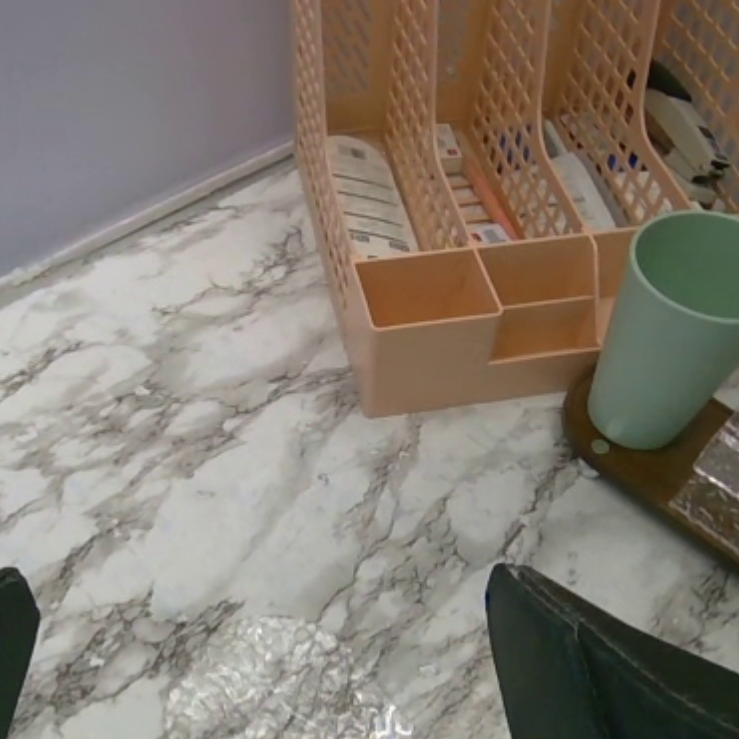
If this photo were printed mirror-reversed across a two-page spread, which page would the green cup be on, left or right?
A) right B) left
B
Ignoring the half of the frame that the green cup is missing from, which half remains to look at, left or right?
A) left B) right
B
